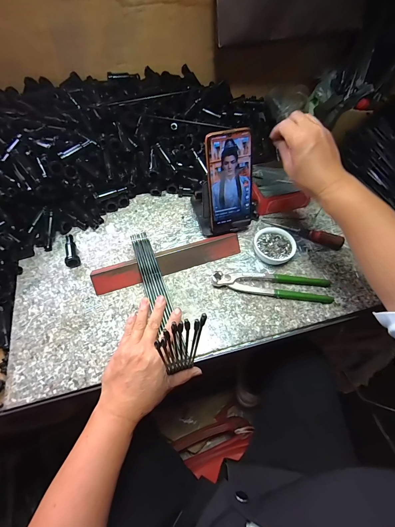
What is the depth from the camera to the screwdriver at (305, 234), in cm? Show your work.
Edges: (266, 223), (343, 244)
Real span across the line of sight ≈ 15.1 cm
Span in the image = √((343 − 266)² + (244 − 223)²) = 80 px
Focal length ≈ 260 px
Distance = focal length × real span ÷ span in the image = 260 × 15.1 ÷ 80 = 49.1 cm
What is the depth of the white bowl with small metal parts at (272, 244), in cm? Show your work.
Edges: (253, 246), (296, 246)
Real span across the line of sight ≈ 7.9 cm
Span in the image = 296 − 253 = 43 px
Distance = focal length × real span ÷ span in the image = 260 × 7.9 ÷ 43 = 47.8 cm
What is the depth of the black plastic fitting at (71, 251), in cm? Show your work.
Edges: (66, 235), (76, 267)
Real span across the line of sight ≈ 5.8 cm
Span in the image = √((76 − 66)² + (267 − 235)²) = 34 px
Distance = focal length × real span ÷ span in the image = 260 × 5.8 ÷ 34 = 44.4 cm
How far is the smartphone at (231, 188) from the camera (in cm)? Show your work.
Edges: (227, 129), (233, 230)
Real span across the line of sight ≈ 17.0 cm
Span in the image = √((233 − 227)² + (230 − 129)²) = 101 px
Distance = focal length × real span ÷ span in the image = 260 × 17.0 ÷ 101 = 43.8 cm
